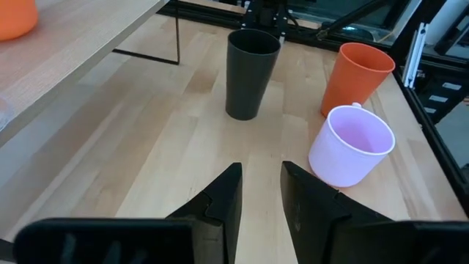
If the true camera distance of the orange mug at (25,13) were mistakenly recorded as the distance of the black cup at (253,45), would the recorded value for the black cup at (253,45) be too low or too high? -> Too low.
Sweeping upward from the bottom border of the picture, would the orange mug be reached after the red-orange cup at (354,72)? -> Yes.
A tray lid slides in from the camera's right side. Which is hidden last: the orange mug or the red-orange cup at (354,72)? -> The orange mug.
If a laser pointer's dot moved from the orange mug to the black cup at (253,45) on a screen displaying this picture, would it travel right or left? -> Right.
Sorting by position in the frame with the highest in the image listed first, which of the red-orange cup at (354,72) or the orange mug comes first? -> The orange mug.
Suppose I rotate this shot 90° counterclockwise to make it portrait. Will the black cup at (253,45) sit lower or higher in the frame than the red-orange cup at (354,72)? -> Lower.
